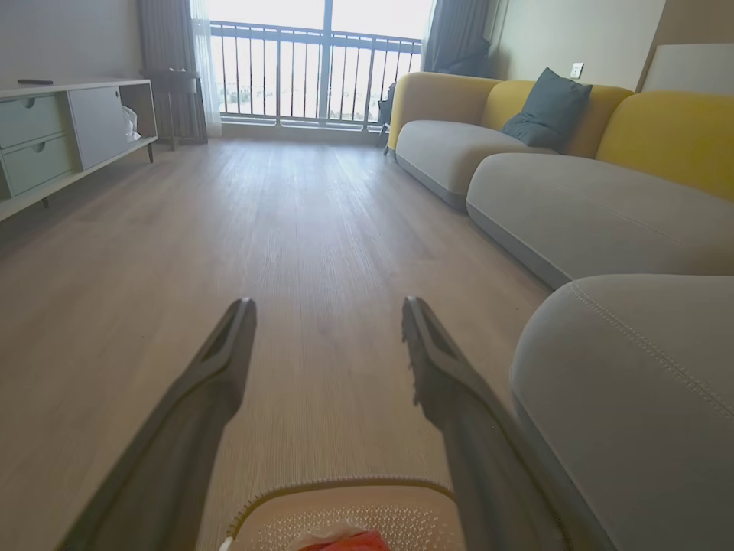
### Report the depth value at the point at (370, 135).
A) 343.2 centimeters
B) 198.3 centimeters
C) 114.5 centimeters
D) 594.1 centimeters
A) 343.2 centimeters

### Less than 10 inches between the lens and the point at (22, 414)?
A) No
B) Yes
A) No

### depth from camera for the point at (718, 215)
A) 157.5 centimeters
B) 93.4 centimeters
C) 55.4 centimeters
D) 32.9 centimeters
B) 93.4 centimeters

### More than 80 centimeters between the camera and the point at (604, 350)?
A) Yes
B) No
B) No

